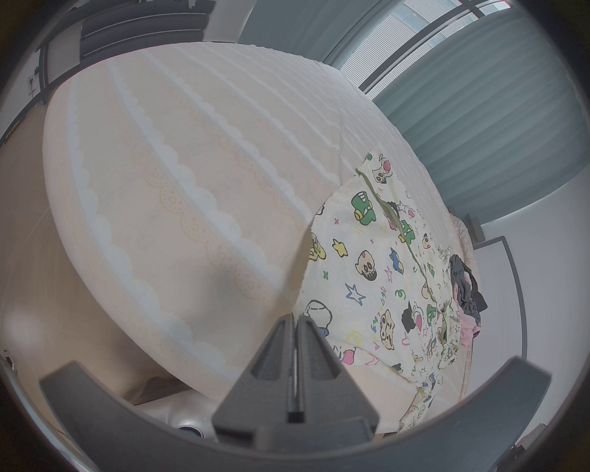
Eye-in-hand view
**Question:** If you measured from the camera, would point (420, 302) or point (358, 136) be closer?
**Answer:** Point (420, 302).

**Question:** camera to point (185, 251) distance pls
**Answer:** 9.8 cm.

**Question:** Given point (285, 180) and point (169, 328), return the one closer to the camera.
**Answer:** Point (169, 328).

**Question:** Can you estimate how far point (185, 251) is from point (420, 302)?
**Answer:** 35.1 cm.

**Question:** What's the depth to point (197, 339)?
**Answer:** 8.4 cm.

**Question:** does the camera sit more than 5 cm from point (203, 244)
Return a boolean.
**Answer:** True

